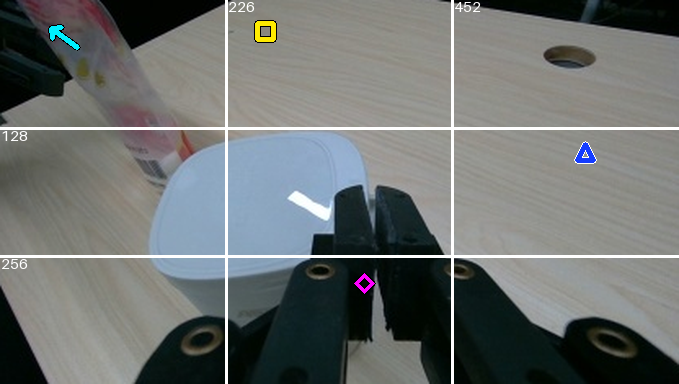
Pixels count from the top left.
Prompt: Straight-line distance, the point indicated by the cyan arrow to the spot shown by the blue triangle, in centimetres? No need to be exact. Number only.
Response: 38

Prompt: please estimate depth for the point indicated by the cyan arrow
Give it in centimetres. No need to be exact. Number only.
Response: 20

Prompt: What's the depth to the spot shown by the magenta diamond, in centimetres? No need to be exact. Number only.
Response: 8

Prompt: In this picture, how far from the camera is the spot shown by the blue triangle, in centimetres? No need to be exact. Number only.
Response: 29

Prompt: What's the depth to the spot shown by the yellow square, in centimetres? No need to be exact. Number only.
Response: 52

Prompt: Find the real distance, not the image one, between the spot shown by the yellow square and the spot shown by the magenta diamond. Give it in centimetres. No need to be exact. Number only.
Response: 53

